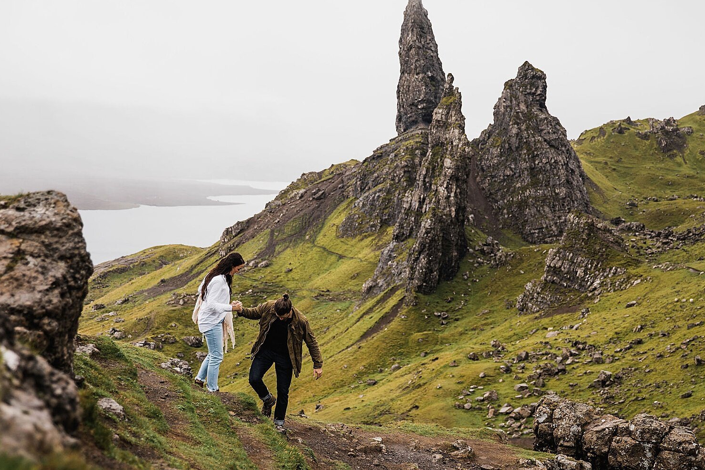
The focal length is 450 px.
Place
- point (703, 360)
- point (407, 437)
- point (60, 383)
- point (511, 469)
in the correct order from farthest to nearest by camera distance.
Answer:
point (703, 360) → point (407, 437) → point (511, 469) → point (60, 383)

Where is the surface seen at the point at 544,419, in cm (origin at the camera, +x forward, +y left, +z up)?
(3753, -1668, -1602)

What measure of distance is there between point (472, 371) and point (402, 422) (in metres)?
25.5

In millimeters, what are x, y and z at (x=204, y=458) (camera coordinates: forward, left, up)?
(13993, 4525, -6915)

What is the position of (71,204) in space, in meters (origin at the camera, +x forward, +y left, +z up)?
(12.45, 7.43, 0.80)

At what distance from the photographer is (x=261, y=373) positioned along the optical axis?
18.9 meters

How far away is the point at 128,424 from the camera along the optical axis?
43.6ft

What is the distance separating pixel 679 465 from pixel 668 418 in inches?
758

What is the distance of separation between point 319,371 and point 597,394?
4811 cm

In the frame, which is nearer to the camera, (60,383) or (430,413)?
(60,383)

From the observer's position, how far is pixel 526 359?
222ft

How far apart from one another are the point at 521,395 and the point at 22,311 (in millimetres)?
58729

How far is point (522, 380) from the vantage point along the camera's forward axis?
200 feet

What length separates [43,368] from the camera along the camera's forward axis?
24.9 ft

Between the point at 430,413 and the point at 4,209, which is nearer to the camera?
the point at 4,209

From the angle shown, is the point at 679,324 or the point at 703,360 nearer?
the point at 703,360

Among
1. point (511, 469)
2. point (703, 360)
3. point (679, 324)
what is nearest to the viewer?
point (511, 469)

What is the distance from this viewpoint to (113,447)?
9.49 m

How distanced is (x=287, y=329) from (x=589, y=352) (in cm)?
5943

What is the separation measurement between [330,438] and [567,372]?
1844 inches

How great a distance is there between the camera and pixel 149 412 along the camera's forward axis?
52.6ft

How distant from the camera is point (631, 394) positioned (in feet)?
165

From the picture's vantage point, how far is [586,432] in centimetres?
3338
